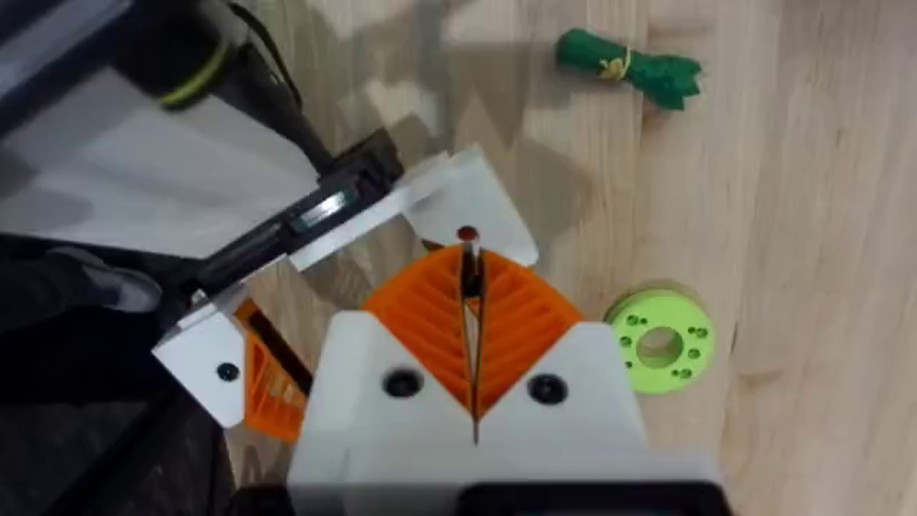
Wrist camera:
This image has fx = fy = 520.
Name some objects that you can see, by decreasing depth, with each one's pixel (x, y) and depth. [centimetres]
1. lime green plastic disc: [665, 338], 44.0 cm
2. green cloth bundle: [666, 80], 35.6 cm

